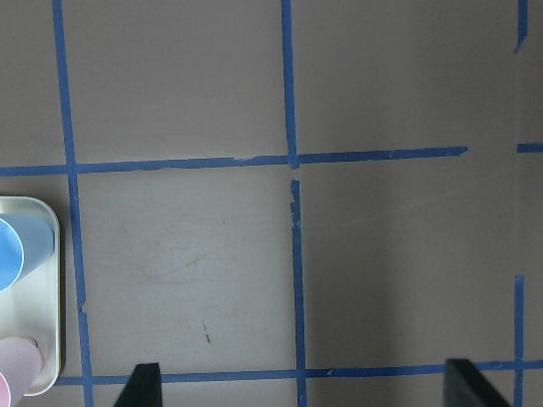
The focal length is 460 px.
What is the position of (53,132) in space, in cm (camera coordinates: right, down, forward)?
(-23.4, -7.7, 49.4)

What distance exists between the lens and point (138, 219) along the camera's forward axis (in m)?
0.503

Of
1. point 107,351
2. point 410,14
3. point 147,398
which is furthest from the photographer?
point 107,351

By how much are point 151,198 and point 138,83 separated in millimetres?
123

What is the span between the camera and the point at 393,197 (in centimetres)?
49.9

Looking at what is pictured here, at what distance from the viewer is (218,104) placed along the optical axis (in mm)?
491

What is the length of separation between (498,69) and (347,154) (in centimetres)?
17.9

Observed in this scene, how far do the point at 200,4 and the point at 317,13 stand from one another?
0.123m

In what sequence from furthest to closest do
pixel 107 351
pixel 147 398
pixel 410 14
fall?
1. pixel 107 351
2. pixel 410 14
3. pixel 147 398

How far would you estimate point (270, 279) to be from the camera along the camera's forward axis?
1.666 ft

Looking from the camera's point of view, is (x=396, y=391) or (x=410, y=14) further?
(x=396, y=391)

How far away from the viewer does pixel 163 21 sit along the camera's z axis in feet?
1.585

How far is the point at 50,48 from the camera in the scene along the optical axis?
0.486 m

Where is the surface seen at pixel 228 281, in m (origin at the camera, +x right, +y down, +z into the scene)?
(-0.048, 0.086, 0.508)

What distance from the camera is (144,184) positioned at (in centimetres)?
49.9

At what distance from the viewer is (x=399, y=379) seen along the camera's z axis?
0.517 m

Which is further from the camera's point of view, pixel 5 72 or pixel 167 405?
pixel 167 405

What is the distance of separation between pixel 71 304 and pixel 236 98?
0.957 ft

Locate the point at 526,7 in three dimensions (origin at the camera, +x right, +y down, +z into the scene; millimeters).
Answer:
(264, -203, 482)

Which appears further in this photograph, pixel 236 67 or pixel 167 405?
pixel 167 405

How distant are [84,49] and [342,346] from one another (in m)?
0.425

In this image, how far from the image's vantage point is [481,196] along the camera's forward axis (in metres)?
0.499

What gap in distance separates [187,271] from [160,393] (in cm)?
36.6
